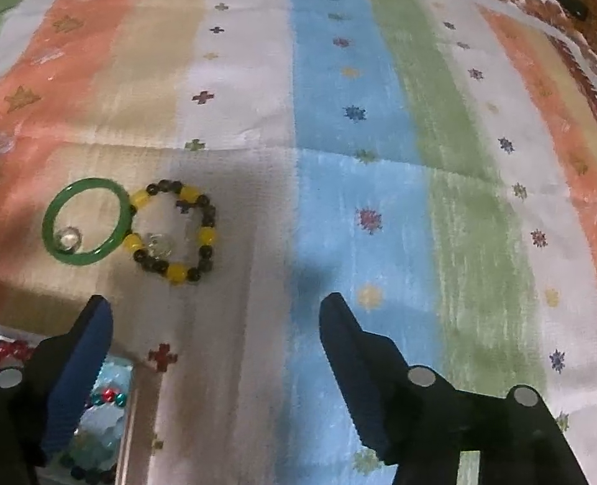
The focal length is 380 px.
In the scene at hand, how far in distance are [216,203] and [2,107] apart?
248 millimetres

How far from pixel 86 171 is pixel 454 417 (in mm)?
295

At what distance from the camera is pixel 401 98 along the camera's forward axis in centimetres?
36.3

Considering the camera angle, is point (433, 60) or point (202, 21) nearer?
point (202, 21)

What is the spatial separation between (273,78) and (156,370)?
0.276 m

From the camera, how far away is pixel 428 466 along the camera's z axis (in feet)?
0.198

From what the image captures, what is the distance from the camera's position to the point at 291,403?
22.3cm

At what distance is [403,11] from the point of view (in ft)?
1.500

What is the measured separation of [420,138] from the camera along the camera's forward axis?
13.43 inches

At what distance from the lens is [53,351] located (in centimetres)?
8.0

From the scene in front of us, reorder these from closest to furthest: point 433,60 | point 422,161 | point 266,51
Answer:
point 422,161 < point 266,51 < point 433,60

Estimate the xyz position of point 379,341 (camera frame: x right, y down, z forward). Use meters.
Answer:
(0.022, 0.027, 0.100)

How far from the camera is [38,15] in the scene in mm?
341

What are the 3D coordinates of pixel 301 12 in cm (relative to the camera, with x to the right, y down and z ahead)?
(1.5, -27.6, 40.6)

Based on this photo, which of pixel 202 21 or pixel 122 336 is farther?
pixel 202 21

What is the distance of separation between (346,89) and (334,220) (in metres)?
0.150

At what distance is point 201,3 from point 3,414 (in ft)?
1.535

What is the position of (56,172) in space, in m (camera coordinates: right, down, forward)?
(-0.194, -0.055, 0.261)

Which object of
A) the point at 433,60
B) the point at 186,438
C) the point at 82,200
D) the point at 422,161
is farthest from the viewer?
the point at 433,60

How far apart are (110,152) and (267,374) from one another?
211mm

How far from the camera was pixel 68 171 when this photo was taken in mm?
263

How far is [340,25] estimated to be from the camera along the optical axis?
40.6 cm
